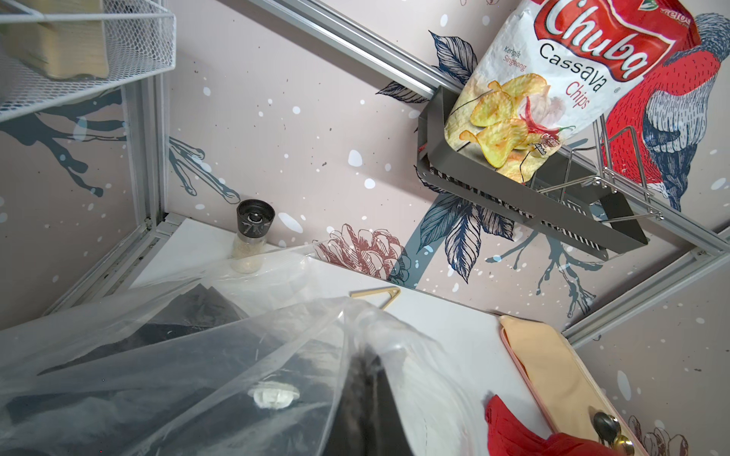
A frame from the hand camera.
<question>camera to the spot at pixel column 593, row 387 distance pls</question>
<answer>Estimated at 68.5 centimeters.</answer>
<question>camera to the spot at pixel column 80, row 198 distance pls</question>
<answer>Somewhere near 37.4 centimeters.</answer>
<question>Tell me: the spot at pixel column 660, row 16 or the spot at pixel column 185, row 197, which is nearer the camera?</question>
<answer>The spot at pixel column 660, row 16 is closest.</answer>
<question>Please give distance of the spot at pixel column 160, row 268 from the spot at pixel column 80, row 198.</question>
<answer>Somewhere around 14.1 centimeters.</answer>
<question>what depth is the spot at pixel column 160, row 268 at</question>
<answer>The depth is 43.9 centimeters.</answer>
